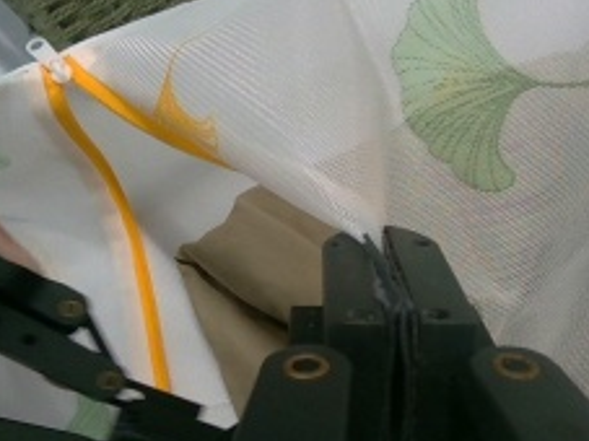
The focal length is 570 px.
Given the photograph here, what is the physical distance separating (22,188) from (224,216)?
4.05 inches

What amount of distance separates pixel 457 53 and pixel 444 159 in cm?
6.1

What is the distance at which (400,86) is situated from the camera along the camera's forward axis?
266mm

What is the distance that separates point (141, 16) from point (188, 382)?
0.202 metres

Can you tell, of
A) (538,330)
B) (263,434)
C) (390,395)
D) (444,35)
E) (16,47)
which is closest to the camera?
(263,434)

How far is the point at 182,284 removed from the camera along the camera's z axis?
0.840 feet

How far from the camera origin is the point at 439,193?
240 mm

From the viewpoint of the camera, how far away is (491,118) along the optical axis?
0.250 meters

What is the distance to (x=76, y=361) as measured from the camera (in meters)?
0.158

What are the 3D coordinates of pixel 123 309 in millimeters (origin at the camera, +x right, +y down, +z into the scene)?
(-76, 40, 256)

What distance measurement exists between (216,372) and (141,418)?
2.90 inches

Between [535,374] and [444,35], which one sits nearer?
[535,374]

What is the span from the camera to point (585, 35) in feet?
0.855

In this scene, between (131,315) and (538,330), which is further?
(131,315)

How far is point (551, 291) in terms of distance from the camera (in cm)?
21.0

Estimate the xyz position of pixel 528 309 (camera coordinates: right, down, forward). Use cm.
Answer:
(9.0, 3.4, 21.0)

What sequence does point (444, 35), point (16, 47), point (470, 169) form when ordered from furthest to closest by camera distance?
1. point (16, 47)
2. point (444, 35)
3. point (470, 169)

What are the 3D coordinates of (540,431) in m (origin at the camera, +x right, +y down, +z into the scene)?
(0.026, 0.022, 0.057)

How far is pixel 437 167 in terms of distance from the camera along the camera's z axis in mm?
244

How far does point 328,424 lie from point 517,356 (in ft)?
0.093

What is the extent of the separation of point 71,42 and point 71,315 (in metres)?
0.196

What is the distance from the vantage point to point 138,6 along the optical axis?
315 millimetres

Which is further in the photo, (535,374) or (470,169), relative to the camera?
(470,169)
